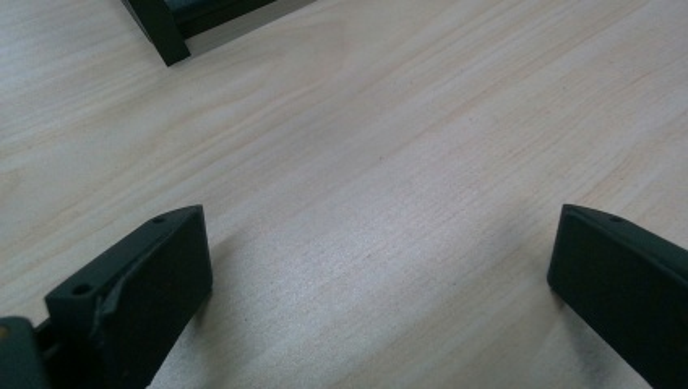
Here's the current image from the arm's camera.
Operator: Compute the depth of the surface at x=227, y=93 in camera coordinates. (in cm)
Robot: 13.1 centimetres
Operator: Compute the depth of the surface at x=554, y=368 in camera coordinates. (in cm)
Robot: 9.0 centimetres
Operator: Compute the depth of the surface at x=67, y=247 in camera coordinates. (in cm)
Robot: 10.5 centimetres
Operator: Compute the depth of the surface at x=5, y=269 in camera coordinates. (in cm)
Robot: 10.2 centimetres
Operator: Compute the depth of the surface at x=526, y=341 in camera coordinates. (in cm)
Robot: 9.3 centimetres
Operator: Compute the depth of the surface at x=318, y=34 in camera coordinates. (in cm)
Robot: 14.4 centimetres
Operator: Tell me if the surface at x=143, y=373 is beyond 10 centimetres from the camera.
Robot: no
